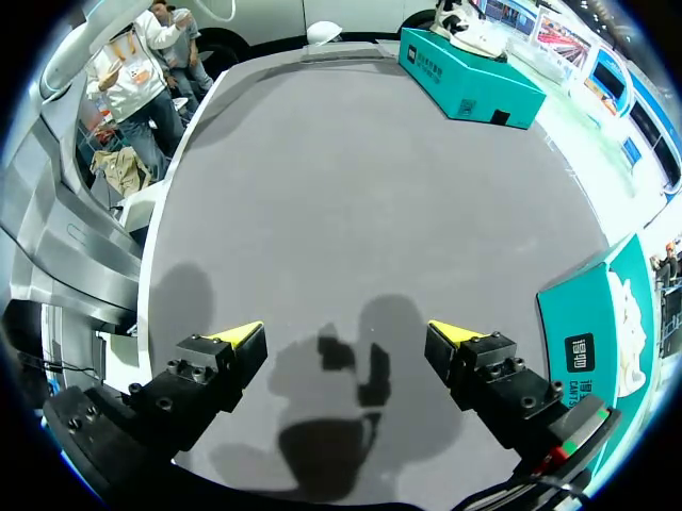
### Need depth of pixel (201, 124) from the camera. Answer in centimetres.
Close to 45 centimetres.

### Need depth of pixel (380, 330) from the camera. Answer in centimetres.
I'd estimate 25 centimetres.

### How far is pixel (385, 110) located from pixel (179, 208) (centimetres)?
It's about 46 centimetres.

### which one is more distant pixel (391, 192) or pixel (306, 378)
The more distant is pixel (391, 192).

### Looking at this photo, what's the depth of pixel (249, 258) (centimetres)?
The depth is 29 centimetres.

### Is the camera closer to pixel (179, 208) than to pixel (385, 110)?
yes

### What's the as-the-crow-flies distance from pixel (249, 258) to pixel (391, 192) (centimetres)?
The distance is about 22 centimetres.

